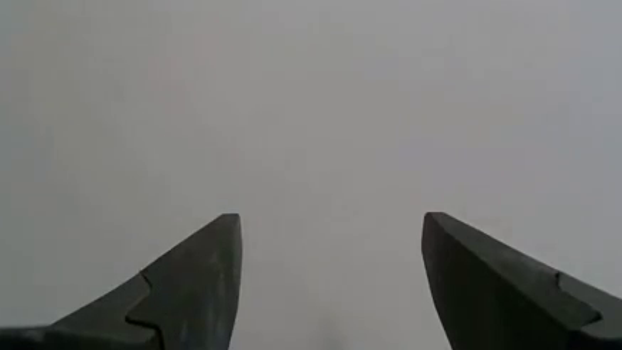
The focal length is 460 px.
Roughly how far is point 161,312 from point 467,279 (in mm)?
55

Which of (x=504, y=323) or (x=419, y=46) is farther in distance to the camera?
(x=419, y=46)

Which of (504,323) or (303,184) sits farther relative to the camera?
(303,184)

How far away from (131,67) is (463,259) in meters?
0.165

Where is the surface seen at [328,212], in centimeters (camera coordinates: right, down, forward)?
(0.6, 1.4, 17.7)

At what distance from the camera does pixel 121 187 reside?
171mm

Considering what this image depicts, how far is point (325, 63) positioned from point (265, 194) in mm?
71

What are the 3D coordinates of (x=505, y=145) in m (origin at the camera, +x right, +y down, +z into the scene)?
(0.083, -0.013, 0.201)

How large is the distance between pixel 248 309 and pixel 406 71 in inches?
4.99

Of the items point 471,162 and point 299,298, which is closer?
point 299,298

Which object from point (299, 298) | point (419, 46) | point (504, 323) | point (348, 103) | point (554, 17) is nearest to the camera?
point (504, 323)

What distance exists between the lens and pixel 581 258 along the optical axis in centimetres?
18.1

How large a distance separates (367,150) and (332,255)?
48mm

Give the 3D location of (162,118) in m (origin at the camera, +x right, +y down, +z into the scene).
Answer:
(-0.061, -0.023, 0.187)

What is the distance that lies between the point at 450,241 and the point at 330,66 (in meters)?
0.134

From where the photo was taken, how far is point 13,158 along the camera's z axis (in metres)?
0.171

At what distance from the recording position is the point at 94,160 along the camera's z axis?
0.575 ft

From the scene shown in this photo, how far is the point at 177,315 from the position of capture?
0.207ft

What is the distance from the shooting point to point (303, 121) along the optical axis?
0.195 metres

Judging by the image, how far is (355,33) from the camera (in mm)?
221

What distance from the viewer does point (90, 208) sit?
16.6cm

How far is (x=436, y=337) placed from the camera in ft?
0.526

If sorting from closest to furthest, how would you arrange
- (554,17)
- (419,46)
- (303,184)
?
(303,184) → (419,46) → (554,17)
